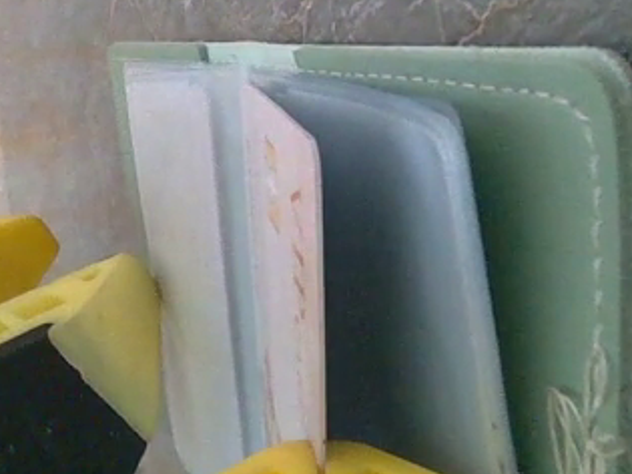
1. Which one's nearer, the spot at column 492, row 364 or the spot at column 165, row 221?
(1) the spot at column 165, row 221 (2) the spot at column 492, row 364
2
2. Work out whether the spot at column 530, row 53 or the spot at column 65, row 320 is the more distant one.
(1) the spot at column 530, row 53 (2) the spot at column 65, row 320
2
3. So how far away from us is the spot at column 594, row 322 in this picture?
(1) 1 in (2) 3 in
2
